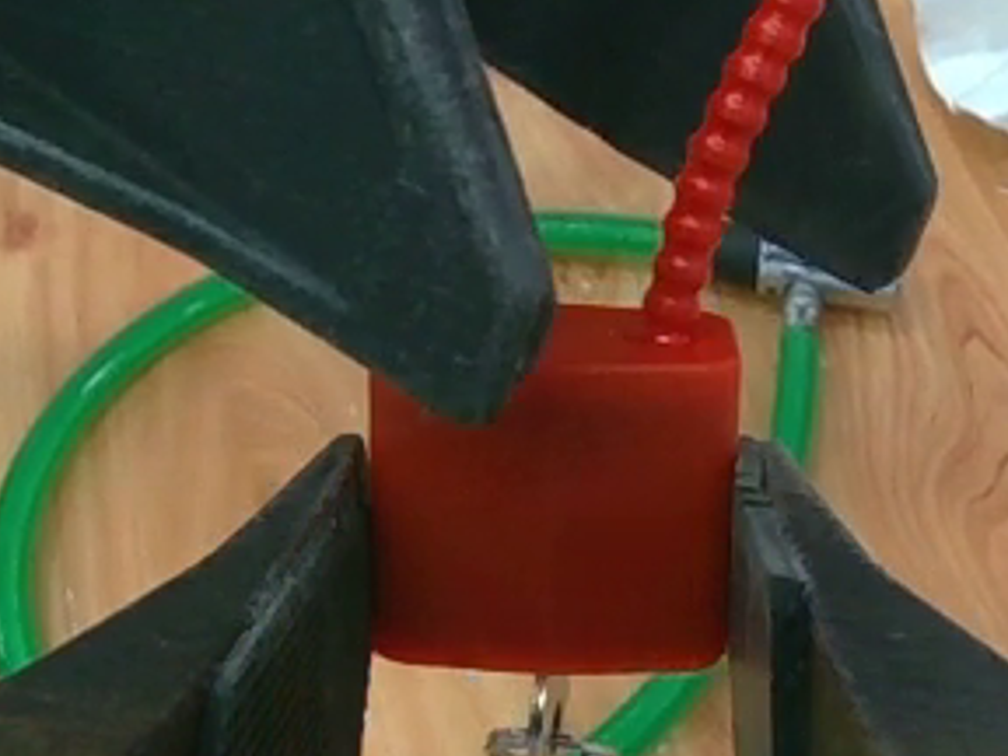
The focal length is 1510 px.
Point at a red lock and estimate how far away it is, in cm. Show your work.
Location: (547, 516)
Edges: (372, 490), (729, 490)
Size in the image = 729 - 372 = 357 px
True size ~ 3.1 cm
Depth = focal length * true size / size in the image = 1510 * 3.1 / 357 = 13.1 cm
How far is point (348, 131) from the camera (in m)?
0.108
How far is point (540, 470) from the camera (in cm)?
13.2
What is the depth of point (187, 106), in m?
0.116
